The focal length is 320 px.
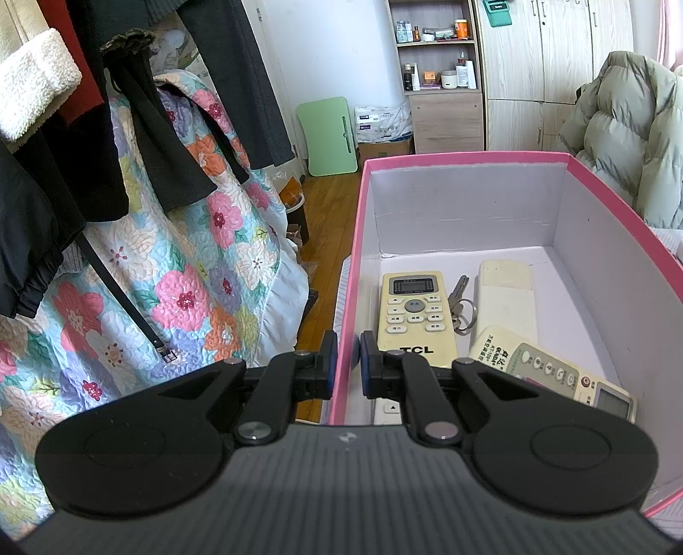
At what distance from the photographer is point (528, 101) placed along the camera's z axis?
1.455 metres

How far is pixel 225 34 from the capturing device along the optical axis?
0.604 meters

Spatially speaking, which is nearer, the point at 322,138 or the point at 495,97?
the point at 495,97

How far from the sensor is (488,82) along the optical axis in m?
1.461

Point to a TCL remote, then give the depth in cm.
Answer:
(412,316), 22.9 cm

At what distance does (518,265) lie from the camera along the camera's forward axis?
259 mm

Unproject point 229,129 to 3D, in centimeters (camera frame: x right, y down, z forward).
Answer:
(-32.5, -38.2, 80.9)

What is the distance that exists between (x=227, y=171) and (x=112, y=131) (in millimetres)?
550

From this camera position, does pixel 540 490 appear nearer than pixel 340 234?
Yes

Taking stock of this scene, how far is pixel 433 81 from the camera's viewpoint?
5.432 feet

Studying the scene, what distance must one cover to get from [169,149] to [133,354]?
48.5cm

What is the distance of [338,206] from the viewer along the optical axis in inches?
76.87

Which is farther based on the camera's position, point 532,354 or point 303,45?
point 303,45

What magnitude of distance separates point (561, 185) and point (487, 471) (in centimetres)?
29.8

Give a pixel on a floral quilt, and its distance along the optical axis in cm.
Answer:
[170, 278], 60.2 cm

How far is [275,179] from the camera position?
146.1 cm

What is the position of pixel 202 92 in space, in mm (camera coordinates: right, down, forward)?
(-381, -462, 711)

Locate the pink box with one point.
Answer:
(347,308)

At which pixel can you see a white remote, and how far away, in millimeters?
(505, 299), 235 millimeters

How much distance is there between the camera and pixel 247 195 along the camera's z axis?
1.004 meters

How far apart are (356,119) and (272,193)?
1163 mm
